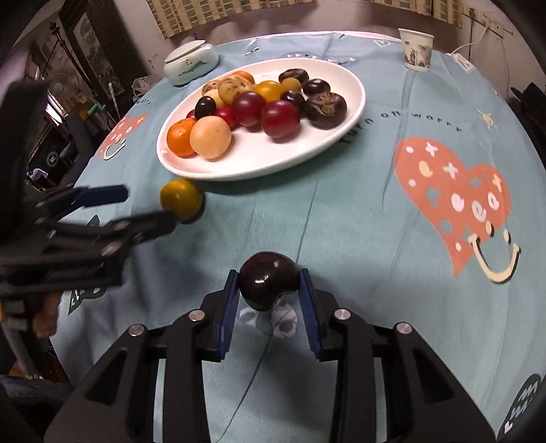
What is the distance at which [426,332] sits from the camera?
10.1cm

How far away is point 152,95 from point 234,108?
1.293 feet

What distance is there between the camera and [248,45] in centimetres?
43.0

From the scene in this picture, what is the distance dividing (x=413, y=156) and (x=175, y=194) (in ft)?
0.731

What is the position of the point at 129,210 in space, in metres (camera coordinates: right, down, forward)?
(-0.175, -0.016, 0.218)

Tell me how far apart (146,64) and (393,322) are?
6.121 feet

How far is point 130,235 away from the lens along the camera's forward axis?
0.100 meters

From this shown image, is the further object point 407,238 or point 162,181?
point 162,181

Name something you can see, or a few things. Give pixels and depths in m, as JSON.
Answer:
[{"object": "white plate", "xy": [328, 143], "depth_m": 0.148}, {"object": "dark plum", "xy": [268, 281], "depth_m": 0.108}, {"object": "yellow-orange fruit", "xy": [181, 199], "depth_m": 0.169}]

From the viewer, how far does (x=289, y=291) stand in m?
0.115

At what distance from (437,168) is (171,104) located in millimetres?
438

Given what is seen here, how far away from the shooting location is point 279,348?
12.3 centimetres

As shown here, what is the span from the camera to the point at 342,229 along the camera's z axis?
150mm

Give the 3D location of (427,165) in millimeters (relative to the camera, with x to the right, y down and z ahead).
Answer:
(149, -55, 153)

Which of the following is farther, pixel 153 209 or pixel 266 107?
pixel 153 209

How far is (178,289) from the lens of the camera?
0.158 metres

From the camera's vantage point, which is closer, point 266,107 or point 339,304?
point 339,304

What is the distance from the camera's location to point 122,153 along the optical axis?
294mm
